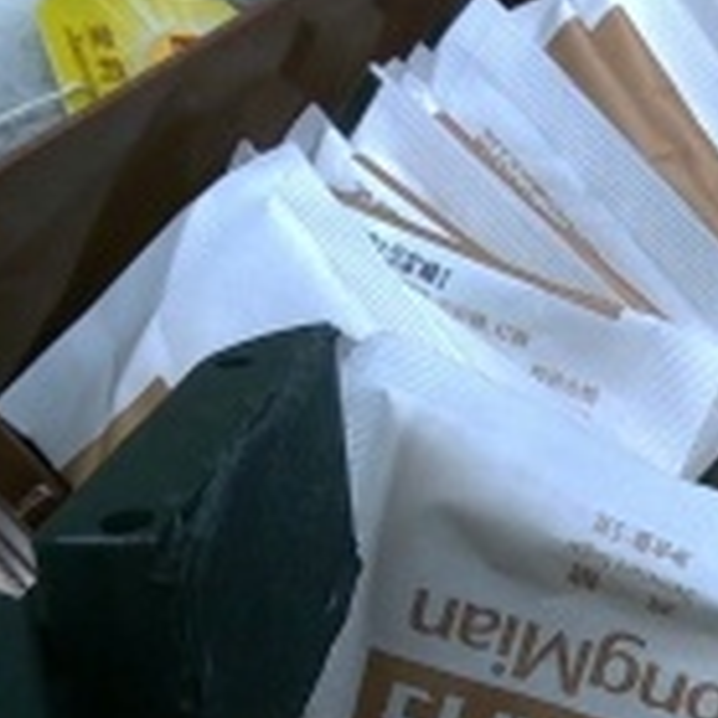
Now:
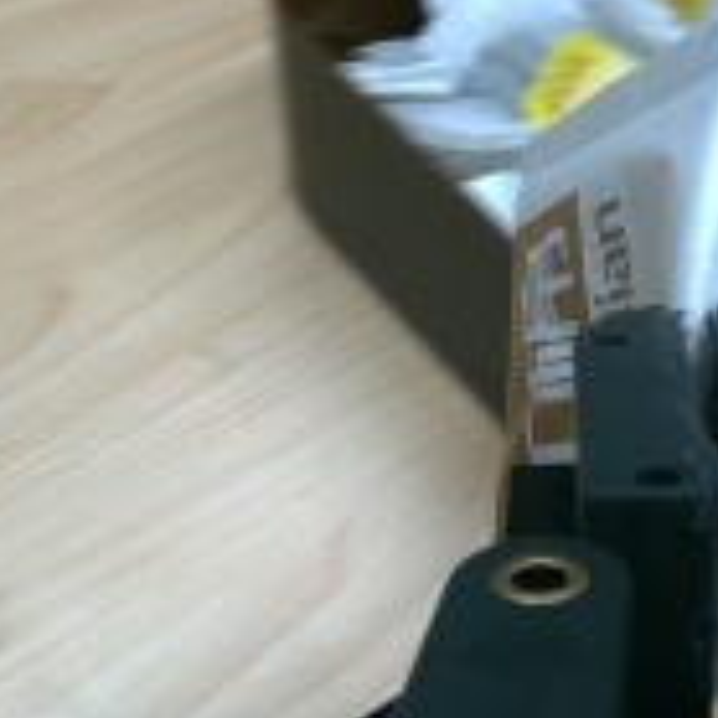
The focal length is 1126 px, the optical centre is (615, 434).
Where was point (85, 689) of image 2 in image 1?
out of view
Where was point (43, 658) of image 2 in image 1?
out of view
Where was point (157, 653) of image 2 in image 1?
out of view
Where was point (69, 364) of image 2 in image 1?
out of view
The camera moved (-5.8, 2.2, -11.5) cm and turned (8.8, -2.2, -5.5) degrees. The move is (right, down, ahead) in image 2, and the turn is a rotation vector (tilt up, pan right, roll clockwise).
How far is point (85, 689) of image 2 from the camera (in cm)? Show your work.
Match in image 1: out of view, so can't triangulate
Depth ~ 22.1 cm
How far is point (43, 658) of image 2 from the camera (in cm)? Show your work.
Match in image 1: out of view, so can't triangulate
Depth ~ 22.3 cm
